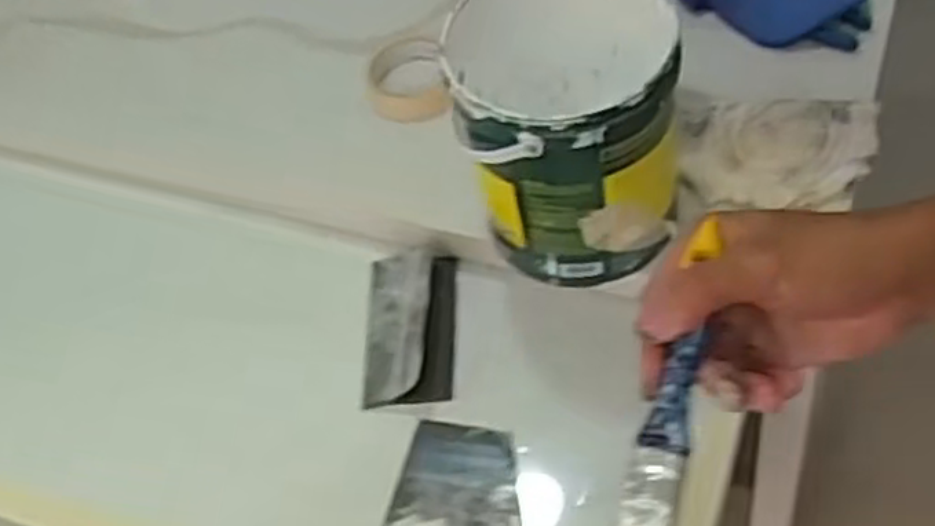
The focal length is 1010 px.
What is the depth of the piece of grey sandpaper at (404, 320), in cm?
85.4
